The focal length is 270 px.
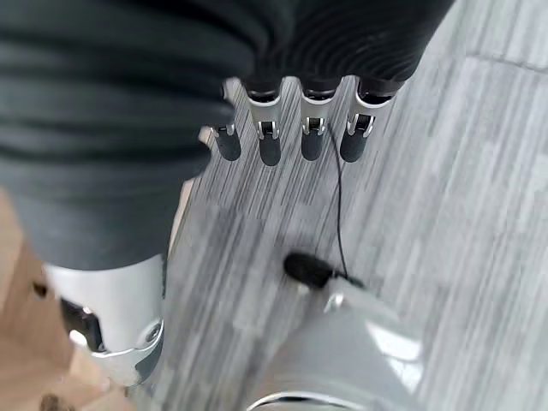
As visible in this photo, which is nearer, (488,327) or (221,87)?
(221,87)

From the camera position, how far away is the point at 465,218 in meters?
0.556

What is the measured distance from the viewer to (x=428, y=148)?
576 mm

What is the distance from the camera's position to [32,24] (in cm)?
3.5

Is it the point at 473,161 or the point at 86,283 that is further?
the point at 473,161

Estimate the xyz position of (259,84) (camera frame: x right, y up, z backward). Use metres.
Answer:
(0.000, 0.067, -0.135)

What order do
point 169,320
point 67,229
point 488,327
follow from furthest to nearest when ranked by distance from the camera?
point 169,320 > point 488,327 > point 67,229

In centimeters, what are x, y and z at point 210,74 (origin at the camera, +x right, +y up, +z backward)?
(-1.0, 2.9, -5.5)

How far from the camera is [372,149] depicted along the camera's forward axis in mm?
596

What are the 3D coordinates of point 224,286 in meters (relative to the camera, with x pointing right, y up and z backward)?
(-0.083, -0.159, -0.638)

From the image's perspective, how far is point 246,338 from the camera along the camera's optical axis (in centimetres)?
62.1

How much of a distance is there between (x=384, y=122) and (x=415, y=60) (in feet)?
1.899

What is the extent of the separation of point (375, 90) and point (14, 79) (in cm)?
11.9

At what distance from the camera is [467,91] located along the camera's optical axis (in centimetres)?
57.0

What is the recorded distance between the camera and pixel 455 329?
0.545 metres

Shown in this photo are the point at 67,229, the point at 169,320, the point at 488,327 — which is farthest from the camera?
the point at 169,320

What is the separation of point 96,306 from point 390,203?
0.608 metres

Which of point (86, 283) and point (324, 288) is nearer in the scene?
point (86, 283)

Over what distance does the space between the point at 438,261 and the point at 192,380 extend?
1.995 ft

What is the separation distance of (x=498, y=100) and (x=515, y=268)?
0.347m

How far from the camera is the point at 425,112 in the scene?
582mm

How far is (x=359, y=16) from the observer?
62 millimetres
